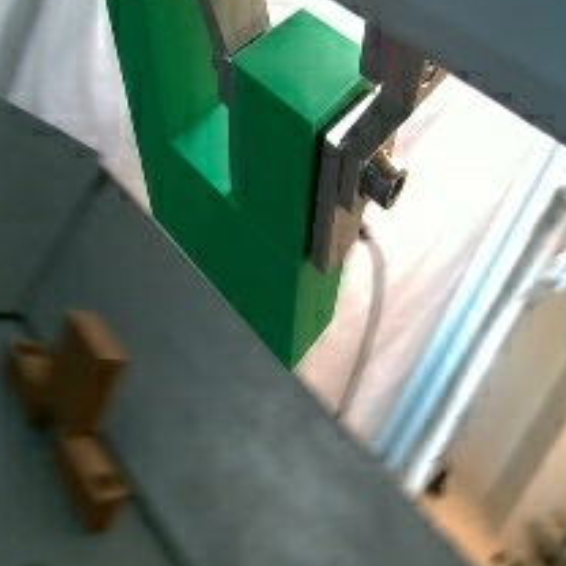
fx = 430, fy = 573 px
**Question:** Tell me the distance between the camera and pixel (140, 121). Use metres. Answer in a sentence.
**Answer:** The camera is 0.17 m from pixel (140, 121).

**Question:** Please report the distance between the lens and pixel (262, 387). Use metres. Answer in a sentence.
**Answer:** I'd say 0.50 m.

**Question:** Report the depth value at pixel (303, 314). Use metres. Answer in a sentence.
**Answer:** It's 0.15 m away.

